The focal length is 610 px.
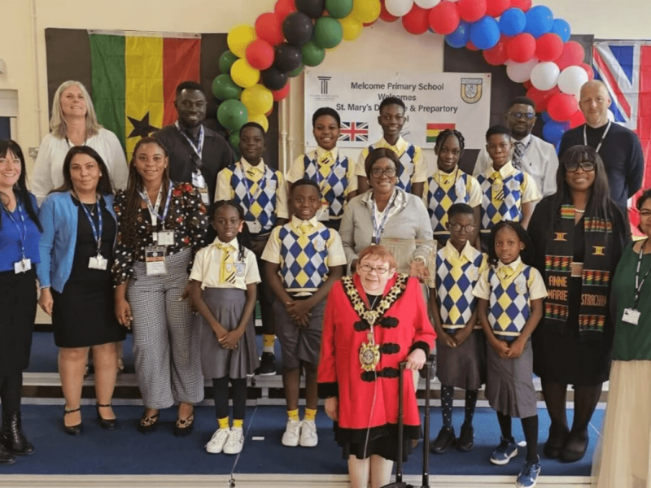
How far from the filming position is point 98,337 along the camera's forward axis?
3.56 m

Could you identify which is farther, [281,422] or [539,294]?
[281,422]

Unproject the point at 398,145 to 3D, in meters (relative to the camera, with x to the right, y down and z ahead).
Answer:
(0.45, -0.61, 3.79)

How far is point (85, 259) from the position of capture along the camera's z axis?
11.4ft

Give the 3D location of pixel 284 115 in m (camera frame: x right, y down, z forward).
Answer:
(-0.39, -1.20, 5.75)

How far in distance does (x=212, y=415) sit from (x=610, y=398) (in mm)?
2366

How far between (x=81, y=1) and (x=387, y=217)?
158 inches

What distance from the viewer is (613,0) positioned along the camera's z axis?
19.0 ft

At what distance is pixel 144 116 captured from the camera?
570 cm

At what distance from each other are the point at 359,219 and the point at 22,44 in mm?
4106

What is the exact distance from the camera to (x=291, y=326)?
3403 millimetres

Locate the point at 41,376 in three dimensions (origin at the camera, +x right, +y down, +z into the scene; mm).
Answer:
(-2020, 945, 4358)

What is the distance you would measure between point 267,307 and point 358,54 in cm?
287

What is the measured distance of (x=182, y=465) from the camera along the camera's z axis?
330cm

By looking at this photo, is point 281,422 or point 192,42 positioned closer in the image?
point 281,422

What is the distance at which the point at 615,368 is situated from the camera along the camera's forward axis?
9.71ft

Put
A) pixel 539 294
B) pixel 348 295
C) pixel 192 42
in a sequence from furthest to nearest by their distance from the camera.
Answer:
pixel 192 42 → pixel 539 294 → pixel 348 295

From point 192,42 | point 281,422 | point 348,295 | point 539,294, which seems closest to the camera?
point 348,295

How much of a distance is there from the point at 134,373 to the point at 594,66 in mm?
4869

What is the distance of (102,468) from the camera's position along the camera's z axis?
130 inches

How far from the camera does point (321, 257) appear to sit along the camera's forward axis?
11.0 ft

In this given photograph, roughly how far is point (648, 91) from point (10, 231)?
18.2 feet

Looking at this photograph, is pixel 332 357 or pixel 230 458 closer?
pixel 332 357
